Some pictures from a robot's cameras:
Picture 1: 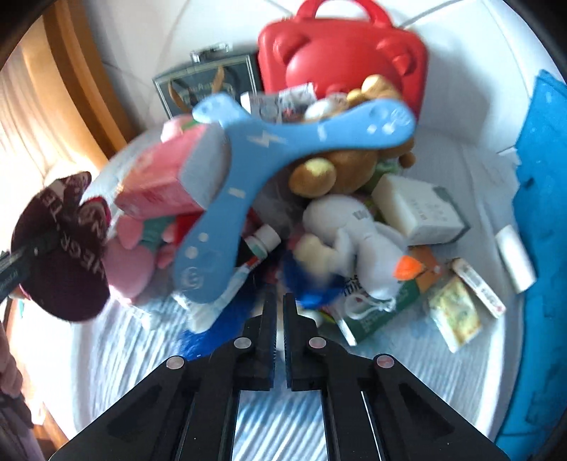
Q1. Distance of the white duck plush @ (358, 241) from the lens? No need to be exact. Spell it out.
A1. sixteen centimetres

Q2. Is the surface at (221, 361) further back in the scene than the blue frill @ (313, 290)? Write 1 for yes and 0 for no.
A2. 0

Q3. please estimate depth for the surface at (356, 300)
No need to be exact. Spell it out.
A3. sixteen centimetres

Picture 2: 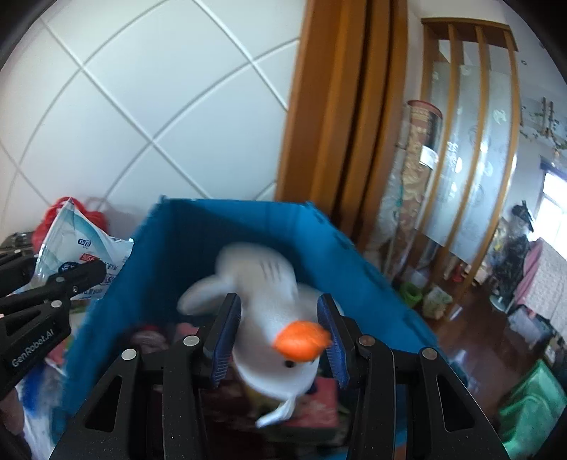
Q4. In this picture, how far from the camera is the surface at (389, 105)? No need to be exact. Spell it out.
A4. sixty-four centimetres

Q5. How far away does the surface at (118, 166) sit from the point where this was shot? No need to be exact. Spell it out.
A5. fifty-seven centimetres

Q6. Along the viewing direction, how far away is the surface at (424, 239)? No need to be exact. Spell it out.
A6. one hundred centimetres

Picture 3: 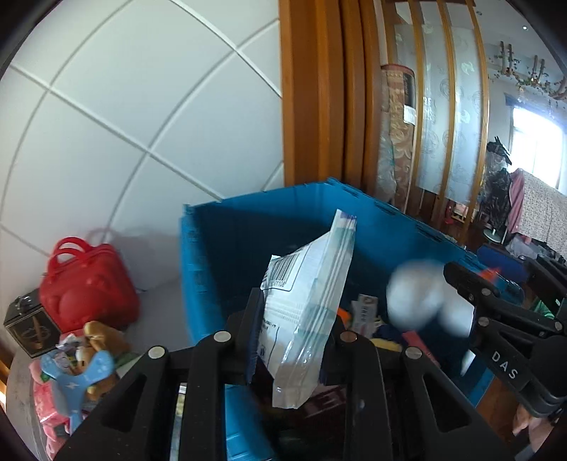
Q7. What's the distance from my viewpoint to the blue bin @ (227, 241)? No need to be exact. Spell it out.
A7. fifty-three centimetres

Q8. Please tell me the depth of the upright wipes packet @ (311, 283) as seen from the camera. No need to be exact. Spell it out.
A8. nine centimetres

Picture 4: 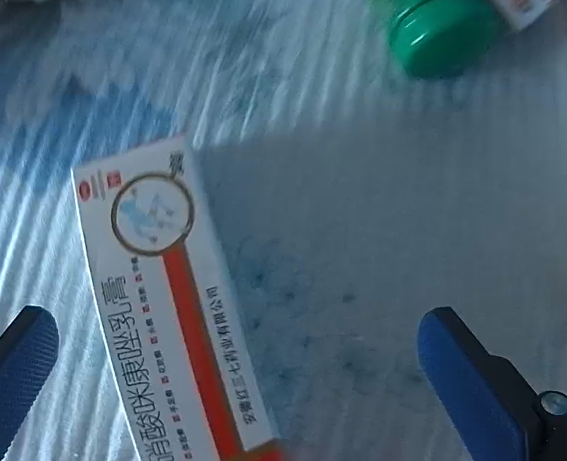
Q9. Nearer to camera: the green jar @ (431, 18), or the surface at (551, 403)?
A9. the surface at (551, 403)

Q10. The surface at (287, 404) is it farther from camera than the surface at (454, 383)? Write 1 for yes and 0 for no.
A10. 1

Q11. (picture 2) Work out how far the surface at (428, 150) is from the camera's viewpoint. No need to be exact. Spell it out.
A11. seventy-seven centimetres

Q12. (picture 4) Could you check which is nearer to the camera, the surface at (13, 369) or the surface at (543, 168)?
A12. the surface at (13, 369)

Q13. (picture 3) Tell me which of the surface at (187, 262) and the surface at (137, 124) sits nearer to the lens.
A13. the surface at (187, 262)

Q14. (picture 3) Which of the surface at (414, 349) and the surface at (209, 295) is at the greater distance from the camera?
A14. the surface at (209, 295)

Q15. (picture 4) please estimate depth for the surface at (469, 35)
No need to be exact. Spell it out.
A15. fourteen centimetres

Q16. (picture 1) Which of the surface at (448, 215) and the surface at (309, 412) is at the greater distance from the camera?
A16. the surface at (448, 215)

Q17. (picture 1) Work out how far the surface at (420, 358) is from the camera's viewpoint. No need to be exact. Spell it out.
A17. seventeen centimetres

